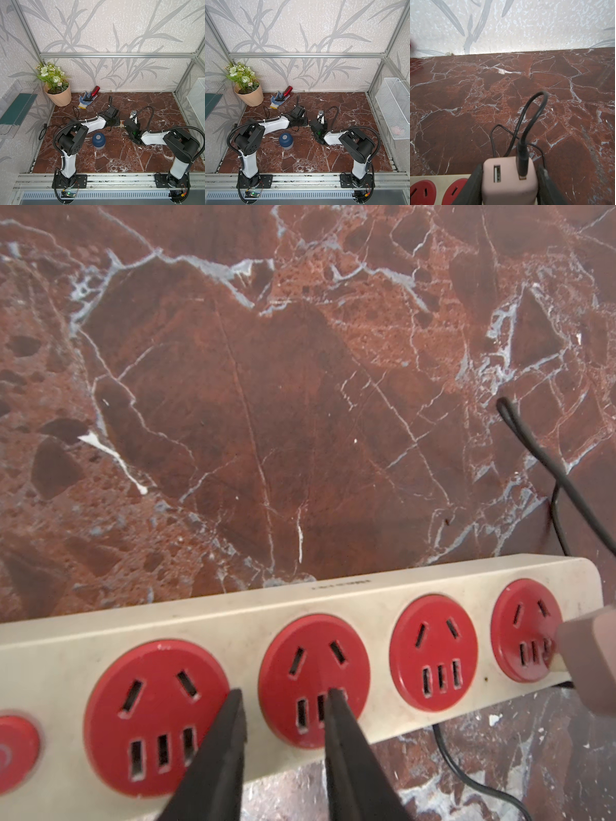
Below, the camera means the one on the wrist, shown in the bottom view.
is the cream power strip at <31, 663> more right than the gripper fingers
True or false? False.
